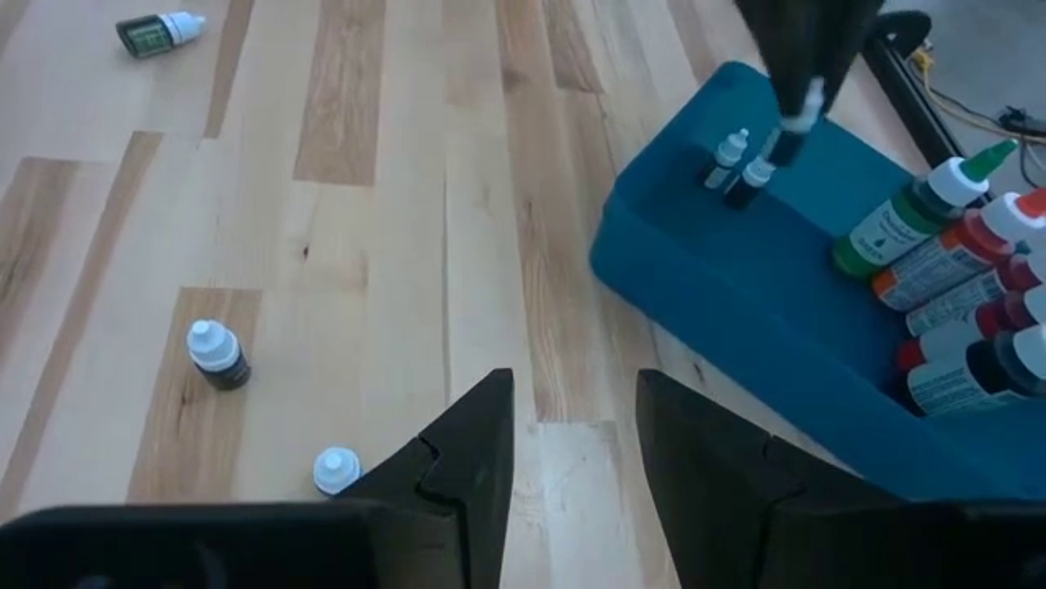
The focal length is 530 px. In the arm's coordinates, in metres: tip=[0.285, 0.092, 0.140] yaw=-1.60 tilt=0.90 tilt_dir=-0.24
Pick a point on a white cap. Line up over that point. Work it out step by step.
White cap: at (213, 342)
Going straight down, the gripper lands at: (460, 504)
Gap right in the picture: about -0.110 m
Gap up in the picture: about 0.052 m
Picture right, in the arm's axes = (cos(yaw), sin(yaw)) = (cos(-1.60), sin(-1.60)) = (-0.029, -1.000)
Picture up, in the arm's axes = (-sin(yaw), cos(yaw)) = (1.000, -0.029)
Move = gap right * picture right + gap up * picture up = -0.110 * (-0.029, -1.000) + 0.052 * (1.000, -0.029) = (0.055, 0.108) m
New position = tip + move = (0.285, 0.092) + (0.055, 0.108) = (0.340, 0.200) m
Length of the move = sqrt(0.055^2 + 0.108^2) = 0.121 m
Lined up before moving (within 0.02 m)? 0.121 >= 0.02, so no
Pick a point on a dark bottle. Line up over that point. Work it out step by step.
Dark bottle: at (992, 375)
Going straight down, the gripper lands at: (460, 504)
Gap right in the picture: about 0.260 m
Gap up in the picture: about 0.061 m
Picture right, in the arm's axes = (cos(yaw), sin(yaw)) = (cos(-1.60), sin(-1.60)) = (-0.029, -1.000)
Picture up, in the arm's axes = (-sin(yaw), cos(yaw)) = (1.000, -0.029)
Move = gap right * picture right + gap up * picture up = 0.260 * (-0.029, -1.000) + 0.061 * (1.000, -0.029) = (0.053, -0.262) m
New position = tip + move = (0.285, 0.092) + (0.053, -0.262) = (0.338, -0.170) m
Length of the move = sqrt(0.053^2 + (-0.262)^2) = 0.267 m
Lined up before moving (within 0.02 m)? 0.267 >= 0.02, so no
